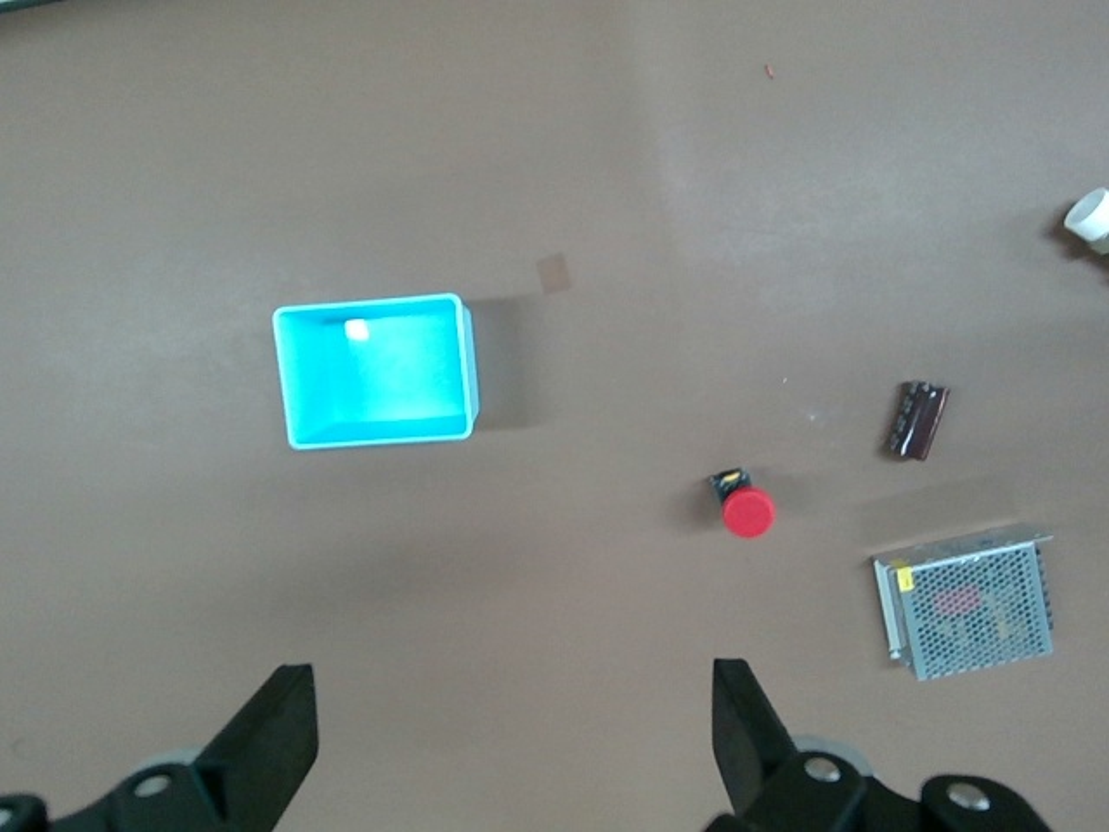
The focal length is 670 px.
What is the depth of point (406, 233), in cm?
55.9
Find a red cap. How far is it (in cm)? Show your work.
Pixel: (749, 507)
Endpoints: (723, 512), (773, 512)
Apparent size = 773 − 723 = 50 px
Physical size ≈ 3.7 cm
Distance = focal length × physical size / apparent size = 670 × 3.7 / 50 = 49.6 cm
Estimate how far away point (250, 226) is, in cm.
56.5
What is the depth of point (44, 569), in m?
0.620
